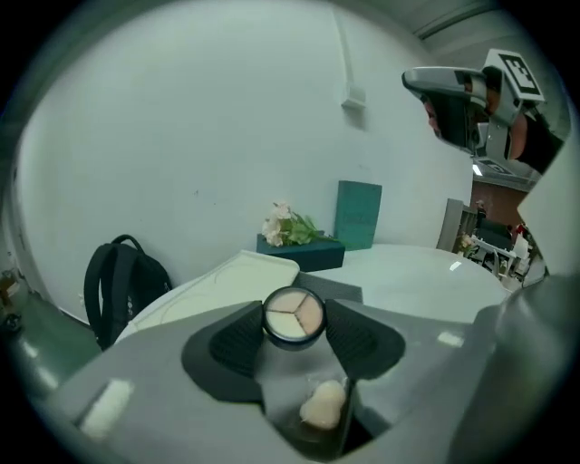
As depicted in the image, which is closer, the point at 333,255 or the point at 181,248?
the point at 333,255

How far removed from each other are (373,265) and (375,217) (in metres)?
0.18

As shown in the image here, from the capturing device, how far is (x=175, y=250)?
15.43 inches

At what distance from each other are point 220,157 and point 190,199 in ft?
0.52

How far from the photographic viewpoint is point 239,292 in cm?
18.9

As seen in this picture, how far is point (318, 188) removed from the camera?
442mm

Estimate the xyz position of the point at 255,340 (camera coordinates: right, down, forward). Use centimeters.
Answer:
(-2.4, 7.0, 7.5)

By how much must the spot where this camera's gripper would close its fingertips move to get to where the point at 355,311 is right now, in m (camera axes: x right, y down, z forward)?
(0.028, -0.010, -0.044)

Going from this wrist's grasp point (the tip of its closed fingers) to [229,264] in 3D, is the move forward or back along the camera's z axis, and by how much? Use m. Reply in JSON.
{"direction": "forward", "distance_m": 0.144}

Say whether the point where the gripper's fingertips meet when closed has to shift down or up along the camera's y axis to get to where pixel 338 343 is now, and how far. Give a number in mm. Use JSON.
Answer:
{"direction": "down", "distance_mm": 19}

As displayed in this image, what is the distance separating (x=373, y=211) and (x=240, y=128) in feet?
1.70

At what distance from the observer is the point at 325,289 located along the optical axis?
24.3 cm

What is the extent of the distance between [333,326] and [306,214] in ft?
1.32

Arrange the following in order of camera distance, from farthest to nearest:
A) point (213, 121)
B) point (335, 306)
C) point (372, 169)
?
1. point (372, 169)
2. point (213, 121)
3. point (335, 306)

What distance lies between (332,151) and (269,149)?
8.19 inches

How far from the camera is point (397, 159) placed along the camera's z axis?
0.47 m

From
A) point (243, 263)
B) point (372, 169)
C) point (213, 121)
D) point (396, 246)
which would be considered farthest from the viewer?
point (396, 246)

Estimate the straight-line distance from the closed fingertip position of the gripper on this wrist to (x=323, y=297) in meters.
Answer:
0.17

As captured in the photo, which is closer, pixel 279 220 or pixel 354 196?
pixel 279 220

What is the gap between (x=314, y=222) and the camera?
0.48 m

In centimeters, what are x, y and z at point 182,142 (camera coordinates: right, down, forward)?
(-32.5, -27.4, 29.9)

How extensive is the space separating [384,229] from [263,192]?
1.826ft

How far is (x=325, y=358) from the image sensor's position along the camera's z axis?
147mm

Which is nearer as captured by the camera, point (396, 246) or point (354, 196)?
point (354, 196)

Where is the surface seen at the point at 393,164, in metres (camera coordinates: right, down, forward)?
(0.447, -0.305, 0.477)

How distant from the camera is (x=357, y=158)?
43.6 centimetres

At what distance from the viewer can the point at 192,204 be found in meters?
0.36
